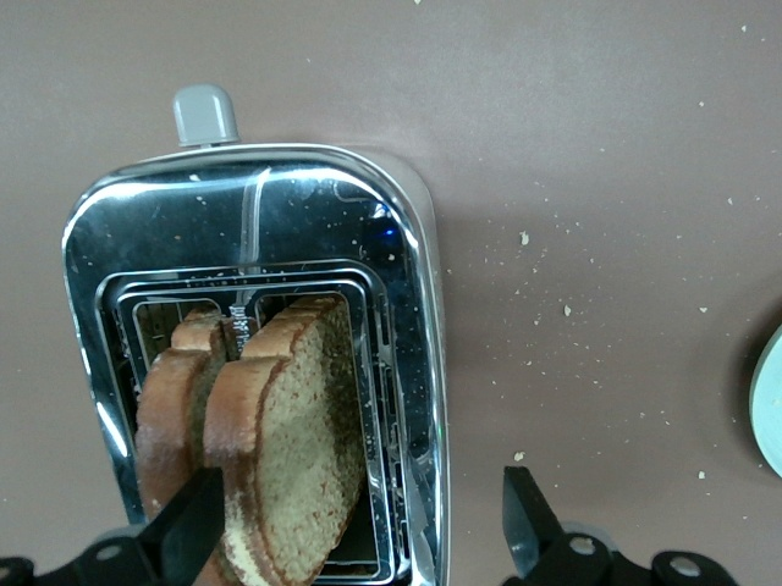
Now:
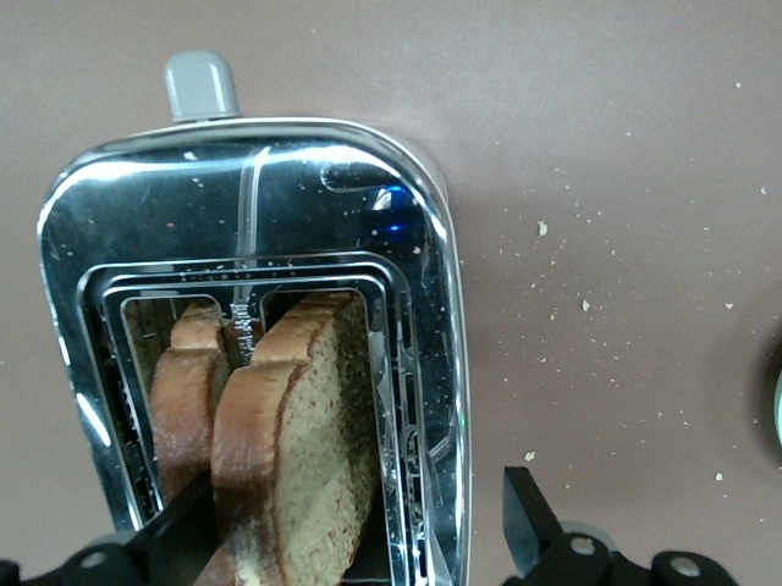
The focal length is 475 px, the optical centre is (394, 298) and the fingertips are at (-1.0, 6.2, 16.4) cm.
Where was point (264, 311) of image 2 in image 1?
[259, 314]
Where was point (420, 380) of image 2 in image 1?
[398, 373]
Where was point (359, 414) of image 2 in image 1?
[346, 409]
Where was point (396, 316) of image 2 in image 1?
[375, 316]
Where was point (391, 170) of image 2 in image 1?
[369, 189]
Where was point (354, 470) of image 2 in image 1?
[340, 459]
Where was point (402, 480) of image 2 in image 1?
[385, 466]
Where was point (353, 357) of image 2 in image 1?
[338, 356]
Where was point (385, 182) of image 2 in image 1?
[364, 199]
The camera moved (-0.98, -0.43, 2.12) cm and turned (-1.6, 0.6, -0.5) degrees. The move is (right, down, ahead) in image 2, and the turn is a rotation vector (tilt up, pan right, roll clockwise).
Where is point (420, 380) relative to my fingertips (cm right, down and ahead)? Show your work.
In image 1: (398, 373)
Lens distortion: small
Corrected for the turn = (398, 373) rotated by (1.6, -0.6, 0.5) degrees = (392, 359)
Shift in x = 392 - 420 = -28 px
Pixels from centre = 392 - 394 = -2 px
Depth = (focal length × move right - pixels from centre × move ahead) / shift = (475 × (-0.98) - (-2) × 2.12) / (-28) = (-465.5 - (-4.24)) / (-28) = -461.26 / (-28) = 16.5 cm
Right of the camera = (x - centre x) × depth / focal length = (420 - 394) × 16.5 / 475 = 0.9 cm
Down from the camera = (y - centre y) × depth / focal length = (380 - 298) × 16.5 / 475 = 2.8 cm
Offset = (right, down, depth) - fingertips = (0.9, 2.8, 16.5) - (-1.0, 6.2, 16.4) = (1.9, -3.4, 0.1) cm
Would closing now pinch that exact spot? no
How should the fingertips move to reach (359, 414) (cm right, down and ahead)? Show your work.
In image 1: (346, 409)
Lens distortion: small
Corrected for the turn = (346, 409) rotated by (1.6, -0.6, 0.5) degrees = (340, 395)
Shift in x = 340 - 359 = -19 px
Pixels from centre = 340 - 394 = -54 px
Depth = (focal length × move right - pixels from centre × move ahead) / shift = (475 × (-0.98) - (-54) × 2.12) / (-19) = (-465.5 - (-114.48)) / (-19) = -351.02 / (-19) = 18.5 cm
Right of the camera = (x - centre x) × depth / focal length = (359 - 394) × 18.5 / 475 = -1.4 cm
Down from the camera = (y - centre y) × depth / focal length = (414 - 298) × 18.5 / 475 = 4.5 cm
Offset = (right, down, depth) - fingertips = (-1.4, 4.5, 18.5) - (-1.0, 6.2, 16.4) = (-0.4, -1.7, 2.1) cm
Would closing now pinch that exact spot? no
